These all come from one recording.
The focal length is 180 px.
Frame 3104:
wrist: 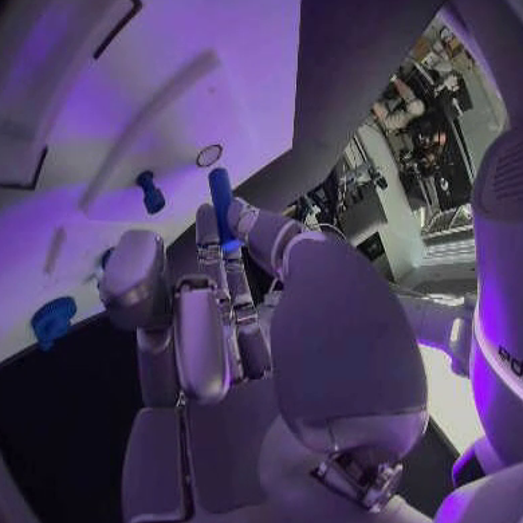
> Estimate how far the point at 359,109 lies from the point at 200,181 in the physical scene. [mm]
Roughly 239 mm
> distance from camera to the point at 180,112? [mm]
Roughly 82 mm
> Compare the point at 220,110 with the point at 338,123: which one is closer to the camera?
The point at 220,110
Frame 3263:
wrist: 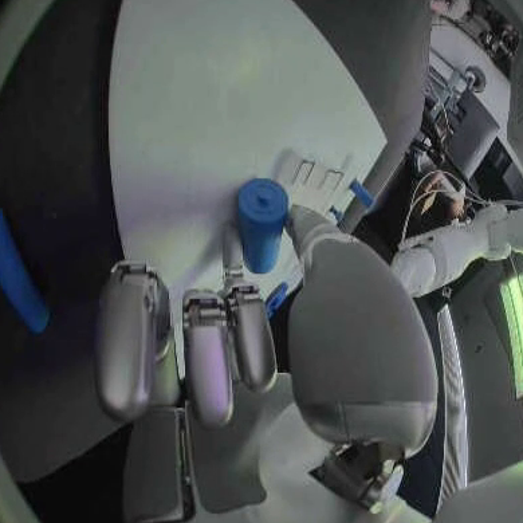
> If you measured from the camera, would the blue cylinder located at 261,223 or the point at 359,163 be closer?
The blue cylinder located at 261,223
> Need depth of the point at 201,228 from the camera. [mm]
Roughly 117 mm
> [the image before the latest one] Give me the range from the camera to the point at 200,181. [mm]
Roughly 158 mm
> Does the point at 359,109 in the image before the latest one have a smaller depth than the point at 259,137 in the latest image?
No
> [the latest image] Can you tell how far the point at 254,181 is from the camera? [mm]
Roughly 120 mm
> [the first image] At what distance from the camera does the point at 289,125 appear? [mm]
Roughly 169 mm
